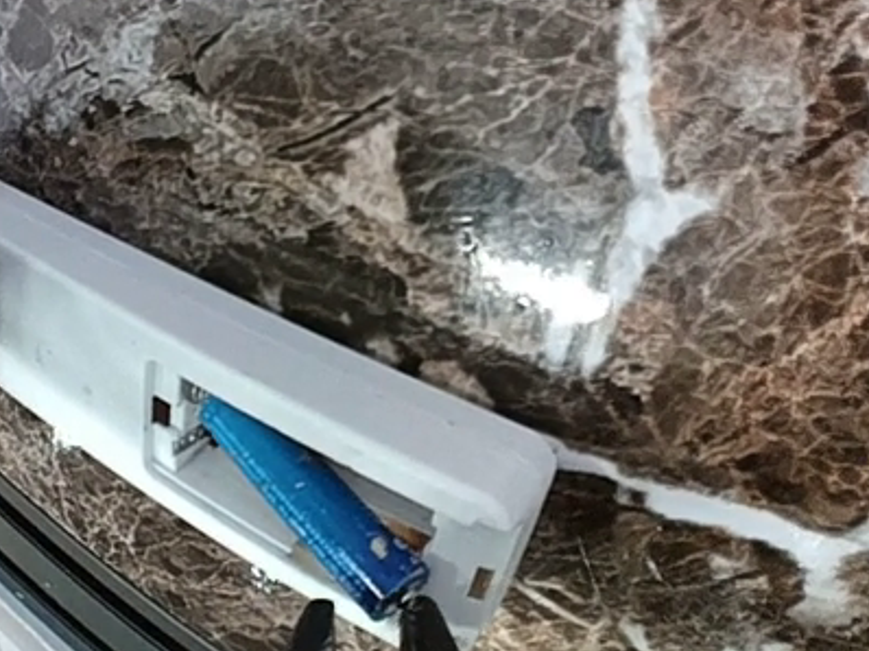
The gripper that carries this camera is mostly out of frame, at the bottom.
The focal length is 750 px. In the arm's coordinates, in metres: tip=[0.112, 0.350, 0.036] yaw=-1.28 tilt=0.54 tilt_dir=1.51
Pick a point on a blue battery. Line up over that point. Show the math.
Blue battery: at (370, 562)
Where the gripper would land: (368, 628)
Gap right in the picture ≈ 0.001 m
Gap up in the picture ≈ 0.012 m
Picture right, in the arm's axes = (cos(yaw), sin(yaw)) = (cos(-1.28), sin(-1.28)) = (0.287, -0.958)
Picture up, in the arm's axes = (-sin(yaw), cos(yaw)) = (0.958, 0.287)
Move = gap right × picture right + gap up × picture up = 0.001 × (0.287, -0.958) + 0.012 × (0.958, 0.287) = (0.012, 0.002) m
Goal = tip + move = (0.112, 0.350) + (0.012, 0.002) = (0.124, 0.352) m
Distance to move = √(0.012² + 0.002²) = 0.012 m
Lined up before the move (within 0.02 m)? 0.012 < 0.02, so yes
